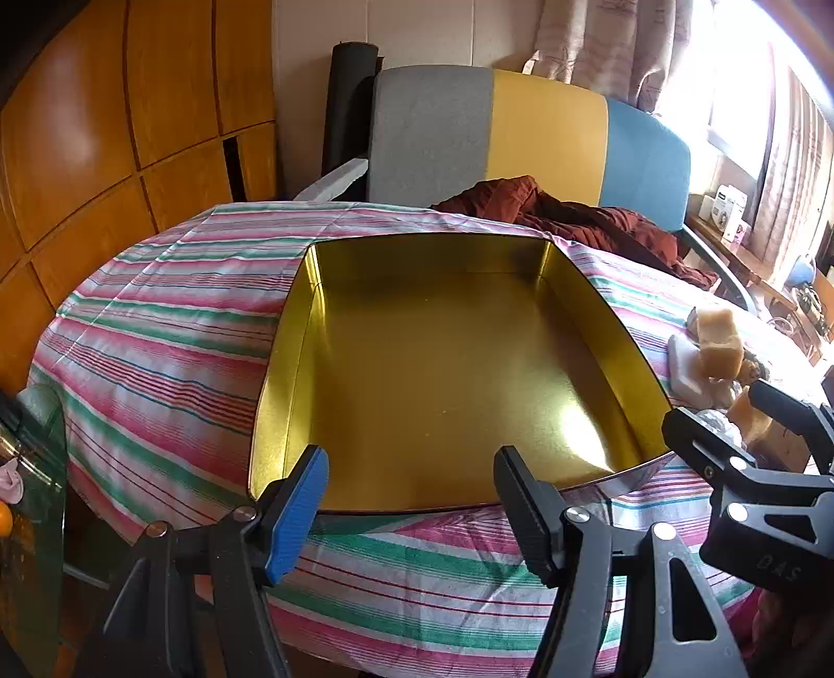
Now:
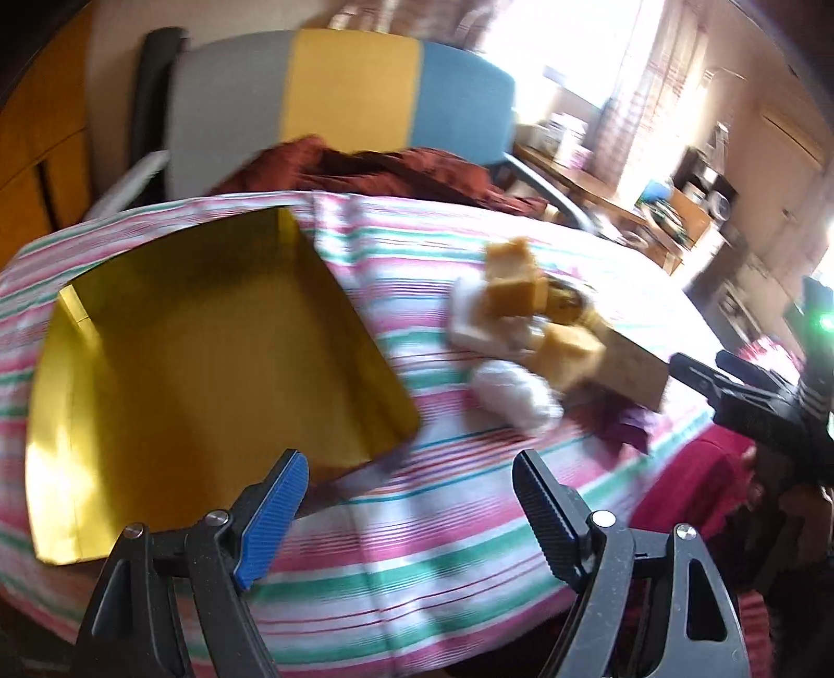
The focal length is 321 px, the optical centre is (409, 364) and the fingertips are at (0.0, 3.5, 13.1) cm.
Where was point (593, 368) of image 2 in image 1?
[767, 433]
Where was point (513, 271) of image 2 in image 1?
[721, 338]
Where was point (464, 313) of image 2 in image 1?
[683, 367]
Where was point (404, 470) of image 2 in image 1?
[640, 486]
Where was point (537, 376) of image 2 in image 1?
[736, 427]
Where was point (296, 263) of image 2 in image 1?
[548, 292]
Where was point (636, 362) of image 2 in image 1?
[793, 435]
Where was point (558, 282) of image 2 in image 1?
[749, 354]
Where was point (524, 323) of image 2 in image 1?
[725, 385]
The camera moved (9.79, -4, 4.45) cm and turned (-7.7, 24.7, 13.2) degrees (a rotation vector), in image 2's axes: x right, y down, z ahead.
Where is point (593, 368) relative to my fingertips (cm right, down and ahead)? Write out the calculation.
In image 1: (767, 433)
Lens distortion: too large to triangulate
Depth by eye ≈ 25.3 cm
Right of the camera ≈ 16.4 cm
Down from the camera ≈ 0.4 cm
From the fingertips = (right, down, depth) - fingertips = (16.4, 0.4, 25.3) - (0.0, 3.5, 13.1) = (16.4, -3.1, 12.2) cm
Between the fingers? no
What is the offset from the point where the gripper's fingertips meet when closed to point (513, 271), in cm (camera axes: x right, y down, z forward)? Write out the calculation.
In image 1: (721, 338)
Lens distortion: too large to triangulate
Depth by eye ≈ 26.7 cm
Right of the camera ≈ 9.2 cm
Down from the camera ≈ -8.3 cm
From the fingertips = (right, down, depth) - fingertips = (9.2, -8.3, 26.7) - (0.0, 3.5, 13.1) = (9.2, -11.8, 13.6) cm
Between the fingers? no
